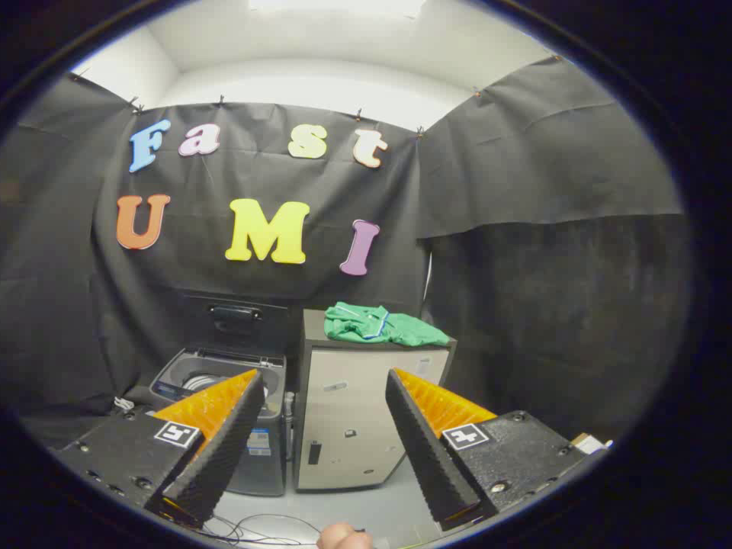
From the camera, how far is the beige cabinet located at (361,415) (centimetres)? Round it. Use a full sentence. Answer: In this image, the depth of the beige cabinet located at (361,415) is roughly 59 centimetres.
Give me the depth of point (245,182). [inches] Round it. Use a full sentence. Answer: The estimated depth of point (245,182) from the camera is 38 inches.
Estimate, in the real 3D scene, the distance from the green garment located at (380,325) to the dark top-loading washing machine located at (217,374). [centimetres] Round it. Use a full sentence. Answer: The green garment located at (380,325) and the dark top-loading washing machine located at (217,374) are 60 centimetres apart.
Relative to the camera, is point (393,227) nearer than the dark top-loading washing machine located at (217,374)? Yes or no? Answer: no
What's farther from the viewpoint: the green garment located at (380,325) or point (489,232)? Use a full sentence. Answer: From the camera's viewpoint, the farther of the green garment located at (380,325) and point (489,232) is point (489,232).
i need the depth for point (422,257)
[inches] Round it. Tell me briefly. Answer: Point (422,257) lies at roughly 49 inches from the camera.
